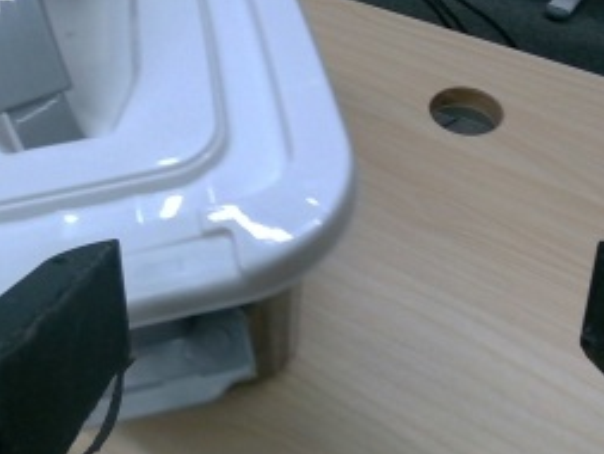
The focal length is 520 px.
What's the depth of pixel (392, 302) in this frame?
26.7 cm
How far away does the grey handle at (10, 48) sit from the point where this was shot?
15.1 cm
How far away from the viewer does pixel (390, 166) sit?
32.4 cm
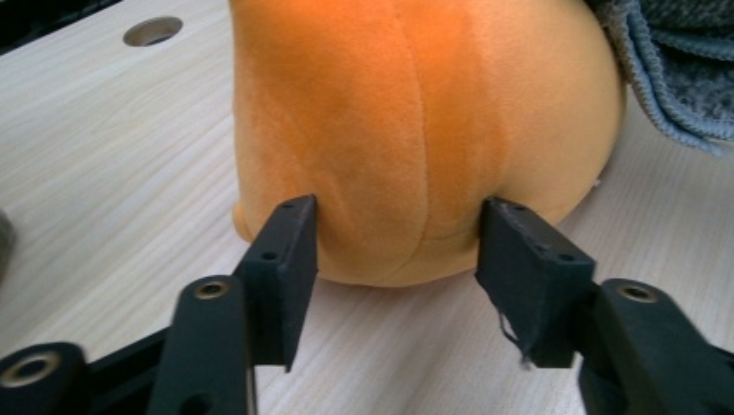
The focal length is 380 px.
What's the depth of the orange plush toy at (416, 130) in this frame?
10.3 cm
How far away does pixel (141, 146) sit from the point where this was shot?
22.4 cm
How far away from the viewer does pixel (248, 173) sit?
12.3 cm
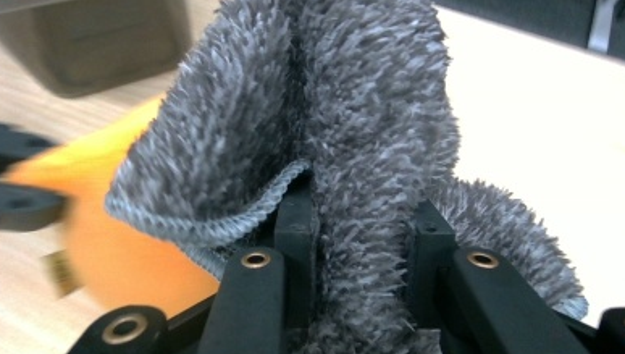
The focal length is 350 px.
What's the depth of the fuzzy grey microfibre cloth at (356, 109) in this frame?
8.2 cm
How far away does pixel (264, 138) sit from the point where this was shot?
8.6 cm
How far away from the viewer does pixel (281, 317) sit?
5.4 cm
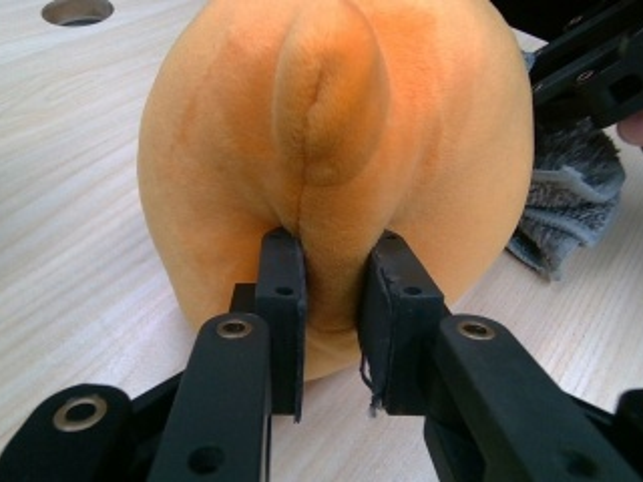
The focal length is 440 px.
What's the depth of the orange plush toy at (332, 151) in this frame?
8.0 cm
How far away does pixel (398, 185) sit from the point where this was shot?
9.0 cm
How far away from the viewer does pixel (300, 145) sit?
8.1 cm
